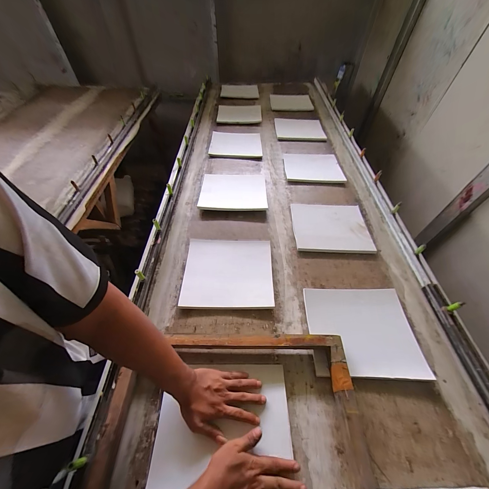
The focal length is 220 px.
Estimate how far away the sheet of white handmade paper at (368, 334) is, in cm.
57.9
